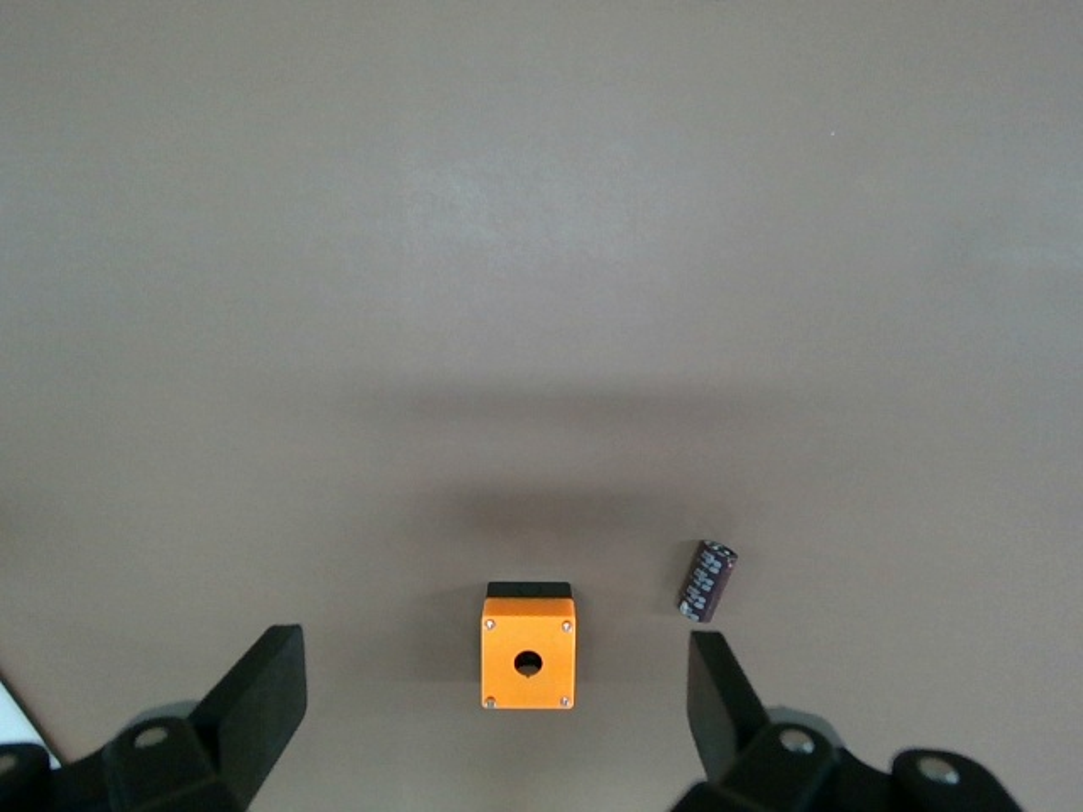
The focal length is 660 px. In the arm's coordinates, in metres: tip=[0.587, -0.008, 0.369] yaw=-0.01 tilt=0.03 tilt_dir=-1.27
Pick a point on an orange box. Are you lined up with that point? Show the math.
Orange box: pixel (528, 625)
Where the gripper would land: (523, 416)
Offset right in the image ≈ 0.002 m
Offset up in the image ≈ -0.153 m
Image right, in the arm's axes = (cos(yaw), sin(yaw)) = (cos(-0.01), sin(-0.01)) = (1.000, -0.010)
Image up, in the arm's axes = (-sin(yaw), cos(yaw)) = (0.010, 1.000)
Move = offset right × image right + offset up × image up = 0.002 × (1.000, -0.010) + (-0.153) × (0.010, 1.000) = (0.000, -0.153) m
Goal = tip + move = (0.587, -0.008) + (0.000, -0.153) = (0.587, -0.161) m
Distance to move = √(0.000² + (-0.153)²) = 0.153 m
Lined up (within 0.02 m)? 0.153 ≥ 0.02, so no
